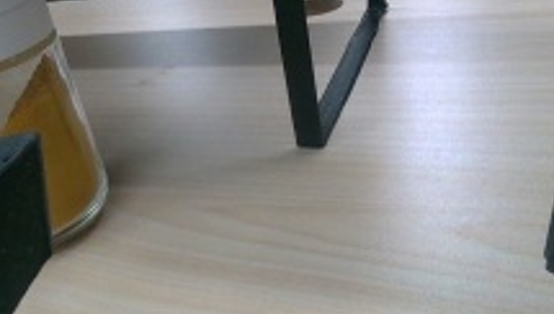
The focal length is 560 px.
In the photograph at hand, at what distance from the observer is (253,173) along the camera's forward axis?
20.8cm

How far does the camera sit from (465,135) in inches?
8.35

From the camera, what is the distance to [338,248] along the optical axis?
16.7 centimetres

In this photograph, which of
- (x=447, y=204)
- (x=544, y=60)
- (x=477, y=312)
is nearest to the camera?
(x=477, y=312)

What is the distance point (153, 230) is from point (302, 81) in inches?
2.86

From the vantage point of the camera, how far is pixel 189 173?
21.4 cm

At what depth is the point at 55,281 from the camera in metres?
0.170

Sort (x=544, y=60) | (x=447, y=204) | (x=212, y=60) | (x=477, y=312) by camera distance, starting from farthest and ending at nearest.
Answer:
1. (x=212, y=60)
2. (x=544, y=60)
3. (x=447, y=204)
4. (x=477, y=312)

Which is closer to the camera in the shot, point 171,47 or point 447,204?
point 447,204

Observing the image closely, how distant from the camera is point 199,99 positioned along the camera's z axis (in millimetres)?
274

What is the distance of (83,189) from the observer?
0.600 feet

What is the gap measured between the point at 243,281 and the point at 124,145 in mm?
108

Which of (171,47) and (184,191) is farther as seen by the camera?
(171,47)

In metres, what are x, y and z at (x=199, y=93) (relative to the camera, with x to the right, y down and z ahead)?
(-0.039, -0.032, 0.280)

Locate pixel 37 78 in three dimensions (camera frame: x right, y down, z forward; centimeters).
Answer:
(-7.0, -2.3, 15.7)

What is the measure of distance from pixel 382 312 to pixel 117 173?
0.123 m

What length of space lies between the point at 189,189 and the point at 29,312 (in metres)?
0.068

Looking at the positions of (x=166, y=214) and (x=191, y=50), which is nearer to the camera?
(x=166, y=214)

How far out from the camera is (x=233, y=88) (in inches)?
10.96

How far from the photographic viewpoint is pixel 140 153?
9.25 inches

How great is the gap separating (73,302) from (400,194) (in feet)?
0.348

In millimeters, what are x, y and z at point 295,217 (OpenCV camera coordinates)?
(5, 19, 183)

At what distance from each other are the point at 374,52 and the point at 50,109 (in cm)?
18.1
